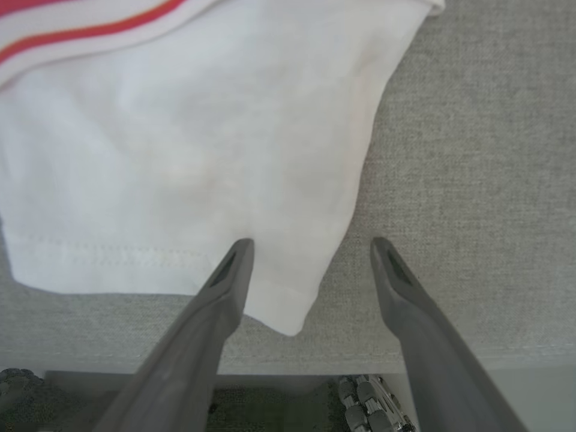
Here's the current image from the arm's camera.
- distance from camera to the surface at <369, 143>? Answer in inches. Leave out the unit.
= 3.7
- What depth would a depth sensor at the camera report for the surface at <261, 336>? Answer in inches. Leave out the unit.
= 4.8
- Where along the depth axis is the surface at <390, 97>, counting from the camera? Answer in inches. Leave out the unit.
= 3.6
